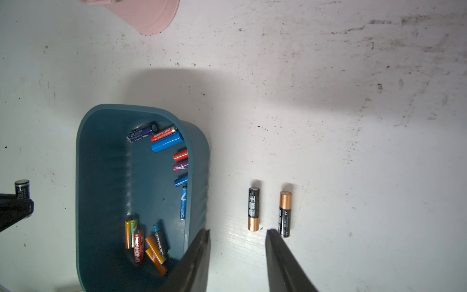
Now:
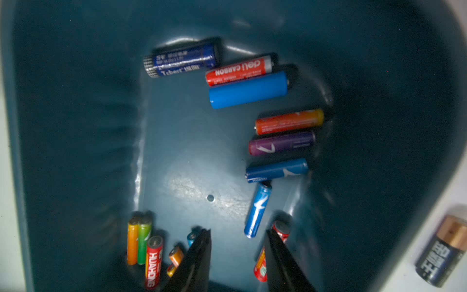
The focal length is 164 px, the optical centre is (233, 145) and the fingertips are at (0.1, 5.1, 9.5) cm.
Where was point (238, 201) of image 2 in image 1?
[174, 199]
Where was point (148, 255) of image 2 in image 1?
[135, 238]
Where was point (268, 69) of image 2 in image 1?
[173, 131]
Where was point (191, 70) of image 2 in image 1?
[145, 137]
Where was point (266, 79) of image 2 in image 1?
[172, 136]
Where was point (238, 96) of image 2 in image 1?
[164, 145]
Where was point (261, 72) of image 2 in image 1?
[171, 132]
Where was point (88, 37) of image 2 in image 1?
[102, 134]
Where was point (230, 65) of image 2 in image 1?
[159, 132]
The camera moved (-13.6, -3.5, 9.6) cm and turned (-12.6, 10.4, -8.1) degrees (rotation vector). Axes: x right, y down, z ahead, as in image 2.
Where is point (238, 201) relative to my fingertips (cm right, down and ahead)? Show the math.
In image 1: (174, 199)
Lens distortion: small
With the camera's turn undone = (174, 199) rotated by (12.6, -10.4, 8.1) degrees = (136, 153)
Parallax in x = 136 - 238 = -102 px
Pixels from centre = 136 - 233 = -97 px
Depth = (focal length · move right - pixels from centre · move ahead) / parallax = (164 · (-13.6) - (-97) · 9.6) / (-102) = (-2230.4 - (-931.2)) / (-102) = -1299.2 / (-102) = 12.7 cm
Right of the camera ≈ 0.4 cm
Down from the camera ≈ 4.1 cm
From the fingertips = (right, down, depth) - fingertips = (0.4, 4.1, 12.7) - (0.1, 5.1, 9.5) = (0.3, -1.0, 3.2) cm
Between the fingers? no
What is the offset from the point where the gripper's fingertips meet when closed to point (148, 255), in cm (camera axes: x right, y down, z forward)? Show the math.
In image 1: (135, 238)
Lens distortion: small
With the camera's turn undone = (135, 238) rotated by (12.6, -10.4, 8.1) degrees = (90, 187)
Parallax in y = 187 - 255 = -68 px
Pixels from centre = 187 - 145 = 42 px
Depth = (focal length · move down - pixels from centre · move ahead) / parallax = (164 · (-3.5) - 42 · 9.6) / (-68) = (-574 - 403.2) / (-68) = -977.2 / (-68) = 14.4 cm
Right of the camera ≈ -7.5 cm
Down from the camera ≈ 9.0 cm
From the fingertips = (right, down, depth) - fingertips = (-7.5, 9.0, 14.4) - (0.1, 5.1, 9.5) = (-7.6, 3.9, 4.9) cm
Between the fingers? no
